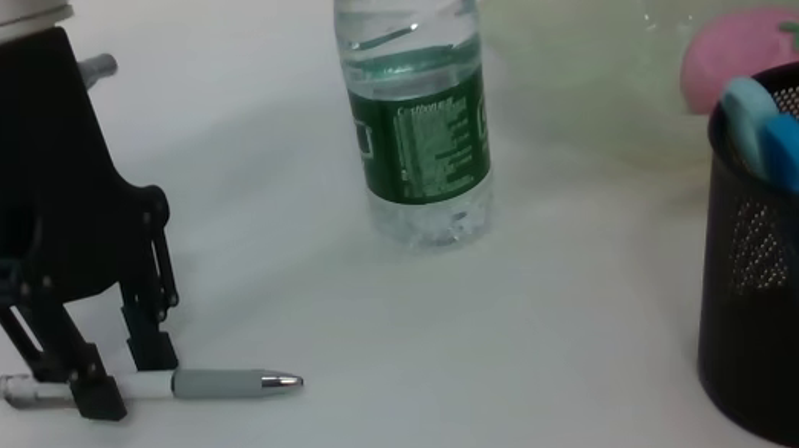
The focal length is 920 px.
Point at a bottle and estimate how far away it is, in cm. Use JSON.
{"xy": [406, 14], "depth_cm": 36.6}
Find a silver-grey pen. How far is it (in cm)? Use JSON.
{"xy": [22, 392], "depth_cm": 40.7}
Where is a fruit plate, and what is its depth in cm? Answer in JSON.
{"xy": [590, 26], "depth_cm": 53.8}
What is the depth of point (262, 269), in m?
0.452
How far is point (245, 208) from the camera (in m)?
0.497
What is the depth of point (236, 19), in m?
0.702
